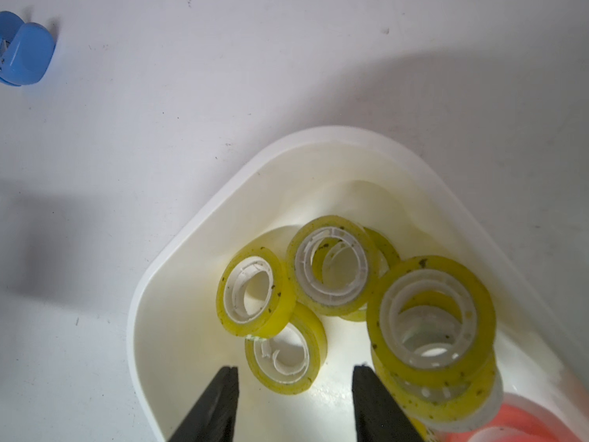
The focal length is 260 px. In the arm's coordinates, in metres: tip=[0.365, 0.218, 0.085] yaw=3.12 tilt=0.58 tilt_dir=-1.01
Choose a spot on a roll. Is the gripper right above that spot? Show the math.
Roll: pixel (334, 302)
Where the gripper would land: (334, 317)
Gap right in the picture ~ 0.007 m
Gap up in the picture ~ 0.017 m
Picture right, in the arm's axes = (cos(yaw), sin(yaw)) = (cos(3.12), sin(3.12)) = (-1.000, 0.022)
Picture up, in the arm's axes = (-sin(yaw), cos(yaw)) = (-0.022, -1.000)
Move = gap right * picture right + gap up * picture up = 0.007 * (-1.000, 0.022) + 0.017 * (-0.022, -1.000) = (-0.007, -0.017) m
New position = tip + move = (0.365, 0.218) + (-0.007, -0.017) = (0.358, 0.201) m
Distance to move = sqrt((-0.007)**2 + (-0.017)**2) = 0.018 m
Lined up (within 0.02 m)? 0.018 < 0.02, so yes
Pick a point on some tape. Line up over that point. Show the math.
Tape: pixel (253, 261)
Where the gripper would land: (334, 317)
Gap right in the picture ~ -0.048 m
Gap up in the picture ~ 0.032 m
Picture right, in the arm's axes = (cos(yaw), sin(yaw)) = (cos(3.12), sin(3.12)) = (-1.000, 0.022)
Picture up, in the arm's axes = (-sin(yaw), cos(yaw)) = (-0.022, -1.000)
Move = gap right * picture right + gap up * picture up = -0.048 * (-1.000, 0.022) + 0.032 * (-0.022, -1.000) = (0.047, -0.033) m
New position = tip + move = (0.365, 0.218) + (0.047, -0.033) = (0.412, 0.185) m
Distance to move = sqrt(0.047**2 + (-0.033)**2) = 0.057 m
Lined up to begin with (within 0.02 m)? 0.057 >= 0.02, so no
